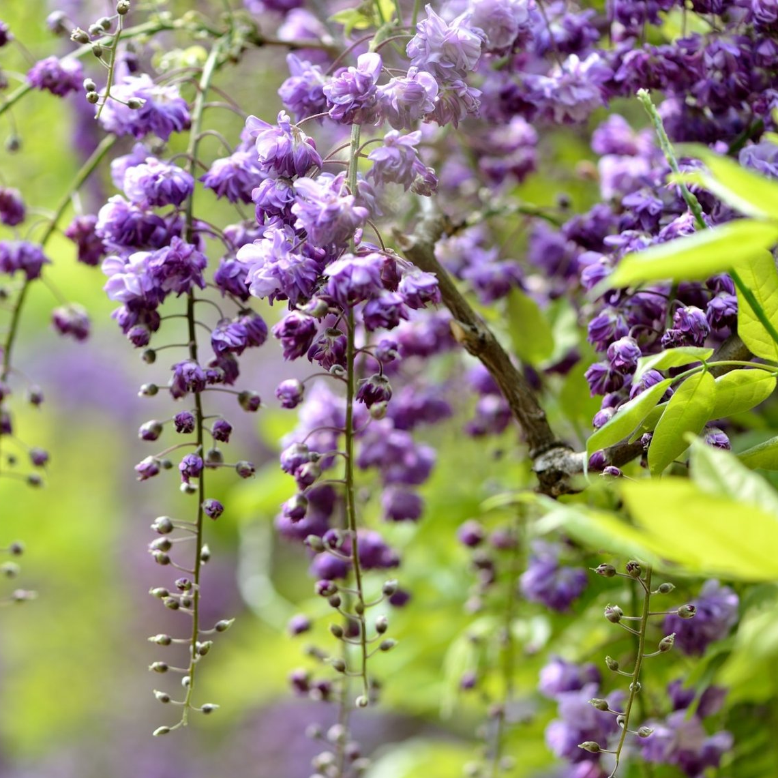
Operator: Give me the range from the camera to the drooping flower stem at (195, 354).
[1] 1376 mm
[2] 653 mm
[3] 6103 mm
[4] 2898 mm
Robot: 2
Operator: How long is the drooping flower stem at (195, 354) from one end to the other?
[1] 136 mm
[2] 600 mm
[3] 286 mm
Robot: 3
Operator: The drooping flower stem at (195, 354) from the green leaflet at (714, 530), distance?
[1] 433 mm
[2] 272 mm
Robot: 2
